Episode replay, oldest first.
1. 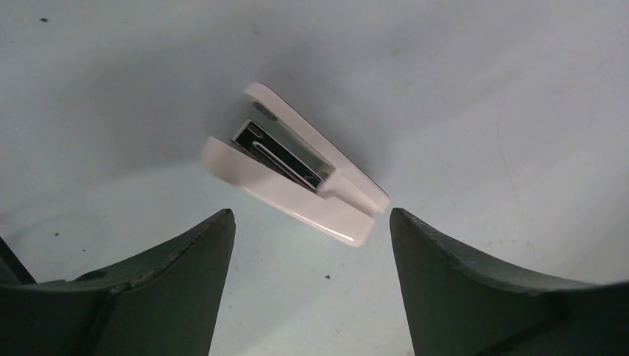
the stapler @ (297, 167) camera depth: 18 cm
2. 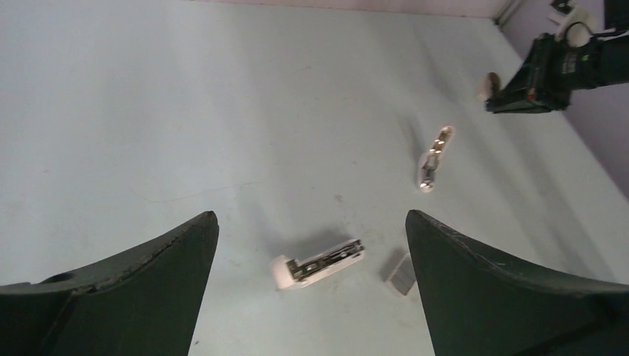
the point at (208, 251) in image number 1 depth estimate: 11 cm
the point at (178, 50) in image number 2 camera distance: 52 cm
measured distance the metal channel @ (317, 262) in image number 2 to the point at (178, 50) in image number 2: 41 cm
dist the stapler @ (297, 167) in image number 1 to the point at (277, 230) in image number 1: 4 cm
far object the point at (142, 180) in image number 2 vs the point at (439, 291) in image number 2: the point at (142, 180) in image number 2
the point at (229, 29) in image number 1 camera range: 17 cm
